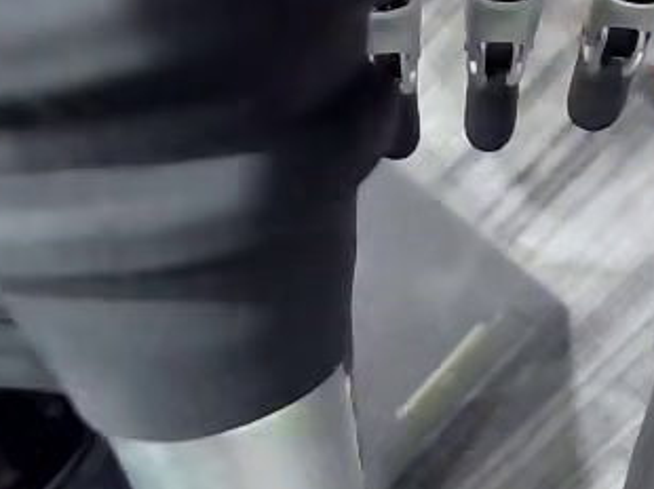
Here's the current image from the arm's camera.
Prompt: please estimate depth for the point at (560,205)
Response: 566 millimetres

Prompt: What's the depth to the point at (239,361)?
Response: 64 millimetres

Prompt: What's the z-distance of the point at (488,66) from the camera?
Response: 167 millimetres

